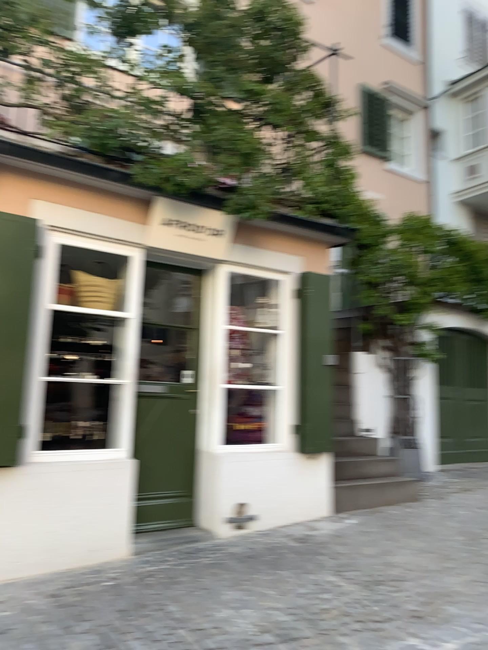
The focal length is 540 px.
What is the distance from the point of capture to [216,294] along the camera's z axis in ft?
15.6

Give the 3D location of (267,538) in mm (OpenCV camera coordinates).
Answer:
(191, 1760, 4320)

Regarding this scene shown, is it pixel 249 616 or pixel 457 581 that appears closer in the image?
pixel 249 616

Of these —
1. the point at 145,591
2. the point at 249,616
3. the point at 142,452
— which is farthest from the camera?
the point at 142,452

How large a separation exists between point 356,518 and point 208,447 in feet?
5.12

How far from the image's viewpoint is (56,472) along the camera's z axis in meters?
3.77

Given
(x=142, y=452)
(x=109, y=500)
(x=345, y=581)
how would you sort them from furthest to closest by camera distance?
1. (x=142, y=452)
2. (x=109, y=500)
3. (x=345, y=581)

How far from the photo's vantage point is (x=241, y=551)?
4031mm

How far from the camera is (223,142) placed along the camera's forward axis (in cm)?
442

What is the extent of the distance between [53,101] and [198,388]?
8.33 ft

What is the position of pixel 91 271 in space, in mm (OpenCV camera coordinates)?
(-1177, -360, 4207)

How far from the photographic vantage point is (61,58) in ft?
13.1

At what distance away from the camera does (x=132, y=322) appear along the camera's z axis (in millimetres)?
4277

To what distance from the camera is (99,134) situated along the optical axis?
385cm

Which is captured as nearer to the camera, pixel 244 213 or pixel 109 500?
pixel 109 500

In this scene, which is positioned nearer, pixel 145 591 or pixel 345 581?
pixel 145 591

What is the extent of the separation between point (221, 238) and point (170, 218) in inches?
19.6

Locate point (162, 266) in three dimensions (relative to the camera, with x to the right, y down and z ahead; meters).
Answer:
(-0.71, -0.46, 4.82)

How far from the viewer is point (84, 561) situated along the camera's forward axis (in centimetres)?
374

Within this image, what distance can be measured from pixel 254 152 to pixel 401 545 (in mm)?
3363

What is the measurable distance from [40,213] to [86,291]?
66cm

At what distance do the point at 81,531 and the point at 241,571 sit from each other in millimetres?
1154

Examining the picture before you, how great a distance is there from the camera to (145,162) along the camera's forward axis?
4.04 metres
